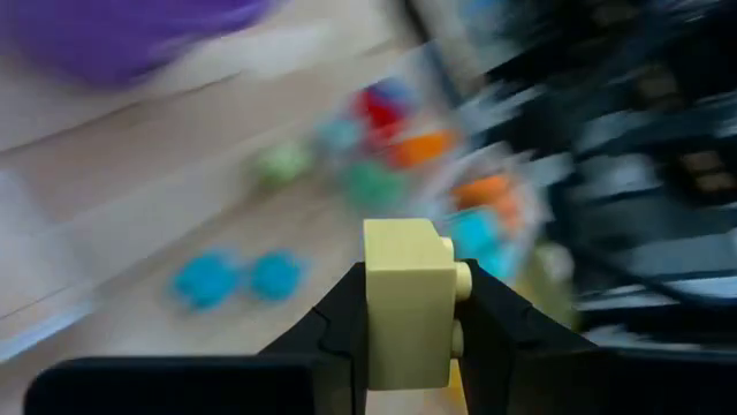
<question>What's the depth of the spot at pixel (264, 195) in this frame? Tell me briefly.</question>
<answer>Depth: 33.6 cm.</answer>
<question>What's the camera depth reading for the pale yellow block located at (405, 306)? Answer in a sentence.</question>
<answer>Its depth is about 8.0 cm.</answer>
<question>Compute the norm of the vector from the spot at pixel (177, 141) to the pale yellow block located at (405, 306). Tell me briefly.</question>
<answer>Estimated: 27.7 cm.</answer>
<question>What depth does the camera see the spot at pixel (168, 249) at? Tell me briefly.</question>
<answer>26.9 cm or so.</answer>
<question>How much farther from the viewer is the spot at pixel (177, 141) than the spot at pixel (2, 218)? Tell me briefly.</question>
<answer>Around 8.3 cm deeper.</answer>
